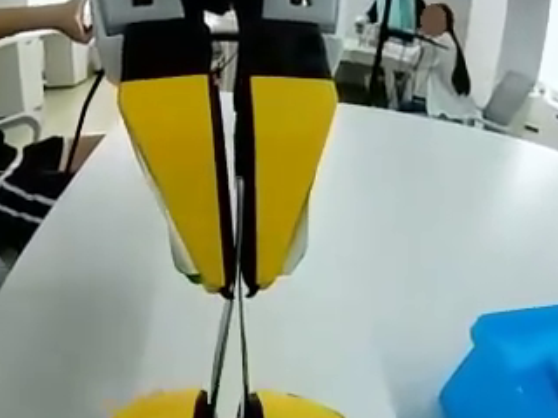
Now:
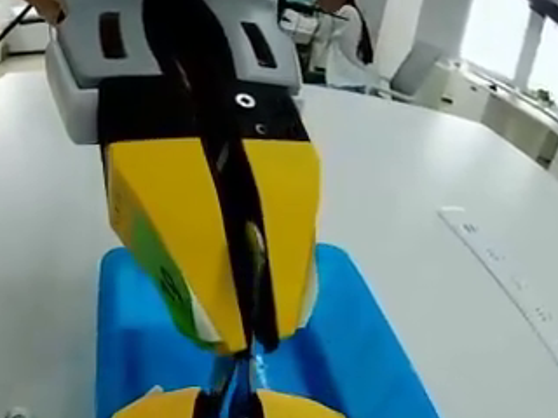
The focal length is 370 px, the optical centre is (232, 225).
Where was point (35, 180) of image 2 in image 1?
hidden
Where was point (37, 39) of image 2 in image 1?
hidden
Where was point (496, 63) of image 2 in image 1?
out of view
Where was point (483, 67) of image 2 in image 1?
out of view
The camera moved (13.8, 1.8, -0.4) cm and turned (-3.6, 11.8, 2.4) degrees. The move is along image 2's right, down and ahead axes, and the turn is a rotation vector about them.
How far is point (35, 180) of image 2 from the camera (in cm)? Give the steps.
Match in image 1: hidden, so can't triangulate
Depth ≈ 29.1 cm
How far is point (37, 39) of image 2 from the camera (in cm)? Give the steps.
Match in image 1: hidden, so can't triangulate
Depth ≈ 343.4 cm
